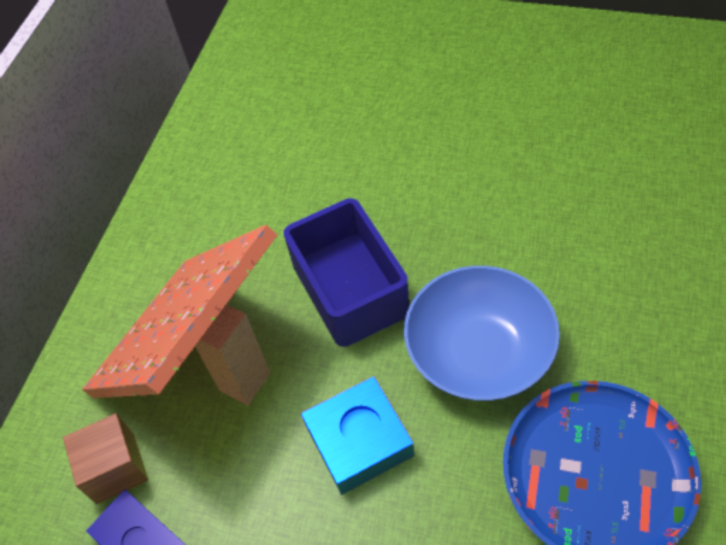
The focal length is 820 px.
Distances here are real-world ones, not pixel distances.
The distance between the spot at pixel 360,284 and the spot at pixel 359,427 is 170 mm.
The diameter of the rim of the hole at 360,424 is 38 mm.
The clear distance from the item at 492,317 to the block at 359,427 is 39 mm.
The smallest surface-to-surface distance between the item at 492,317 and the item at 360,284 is 9 mm.
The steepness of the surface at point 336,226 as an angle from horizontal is 90°.
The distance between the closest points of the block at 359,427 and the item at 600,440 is 81 mm.
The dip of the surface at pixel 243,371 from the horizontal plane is 90°.
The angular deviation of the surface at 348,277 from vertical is 90°.
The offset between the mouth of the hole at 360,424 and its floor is 8 mm.
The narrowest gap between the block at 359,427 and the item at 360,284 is 58 mm.
